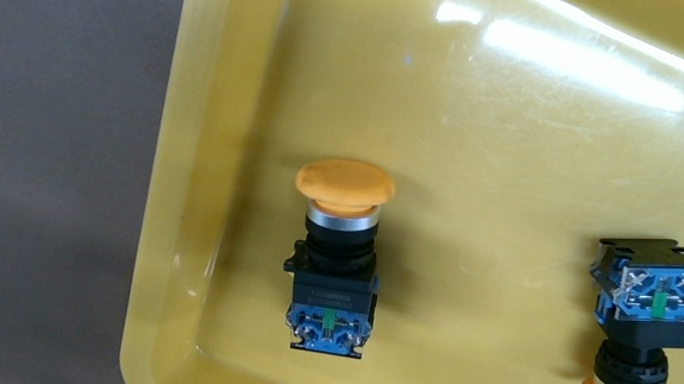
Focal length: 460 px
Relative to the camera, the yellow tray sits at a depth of 18.3 cm.
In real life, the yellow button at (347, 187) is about 3.7 cm long.
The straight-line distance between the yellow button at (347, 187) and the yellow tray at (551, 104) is 8.8 cm.
